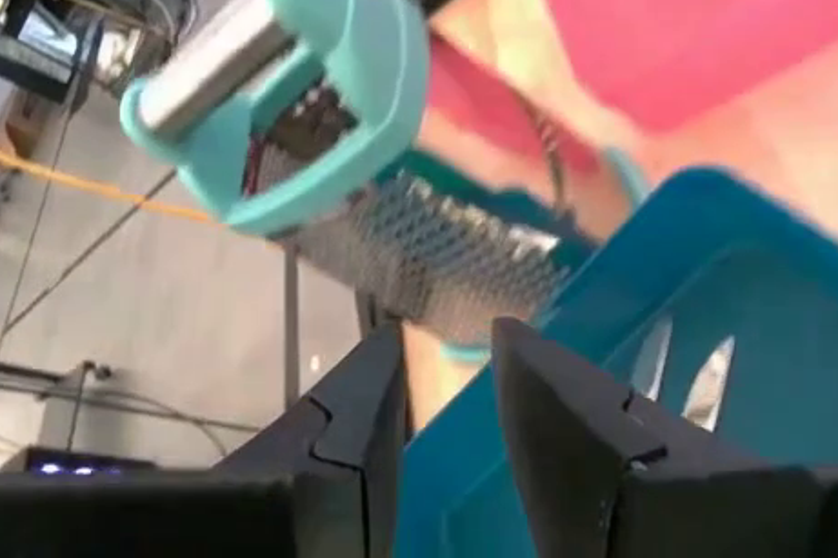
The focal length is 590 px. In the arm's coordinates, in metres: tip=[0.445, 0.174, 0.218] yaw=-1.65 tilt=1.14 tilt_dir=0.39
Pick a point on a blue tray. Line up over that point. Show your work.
Blue tray: pixel (715, 266)
Spot straight below the gripper: (789, 495)
Offset right in the picture ≈ 0.004 m
Offset up in the picture ≈ 0.106 m
Picture right, in the arm's axes = (cos(yaw), sin(yaw)) = (cos(-1.65), sin(-1.65)) = (-0.079, -0.997)
Picture up, in the arm's axes = (-sin(yaw), cos(yaw)) = (0.997, -0.079)
Move = offset right × picture right + offset up × picture up = 0.004 × (-0.079, -0.997) + 0.106 × (0.997, -0.079) = (0.105, -0.012) m
New position = tip + move = (0.445, 0.174) + (0.105, -0.012) = (0.550, 0.162) m
Distance to move = √(0.105² + (-0.012)²) = 0.106 m
Already lined up (within 0.02 m)? 0.106 ≥ 0.02, so no
